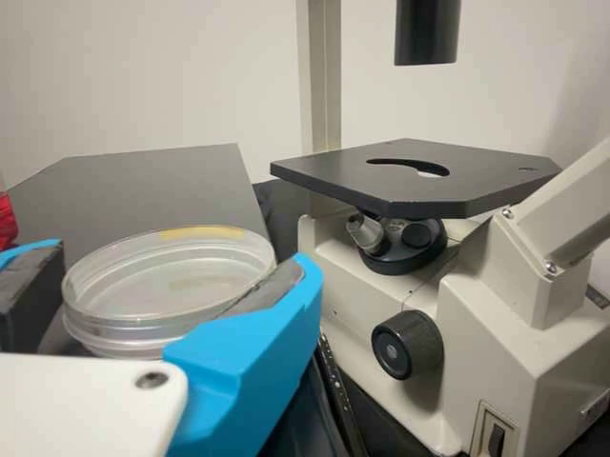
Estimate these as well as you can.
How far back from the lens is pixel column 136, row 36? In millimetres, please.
865
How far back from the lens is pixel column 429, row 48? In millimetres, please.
290
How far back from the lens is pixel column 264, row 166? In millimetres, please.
1001
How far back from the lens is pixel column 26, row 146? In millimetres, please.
908
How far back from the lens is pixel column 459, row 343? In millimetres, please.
266
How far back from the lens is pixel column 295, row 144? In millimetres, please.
992
